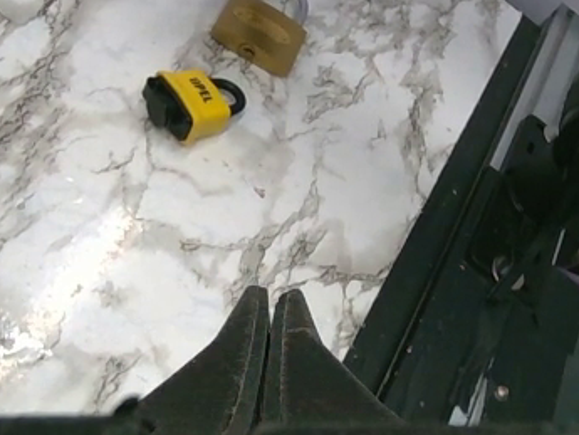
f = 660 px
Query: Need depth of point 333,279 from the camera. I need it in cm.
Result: 45.1 centimetres.
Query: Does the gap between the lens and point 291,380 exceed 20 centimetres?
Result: Nope.
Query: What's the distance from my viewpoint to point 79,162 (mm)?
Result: 413 millimetres.
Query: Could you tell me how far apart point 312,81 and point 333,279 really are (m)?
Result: 0.172 metres.
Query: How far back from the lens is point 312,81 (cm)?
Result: 53.0 centimetres.
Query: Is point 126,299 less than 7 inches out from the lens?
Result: Nope.
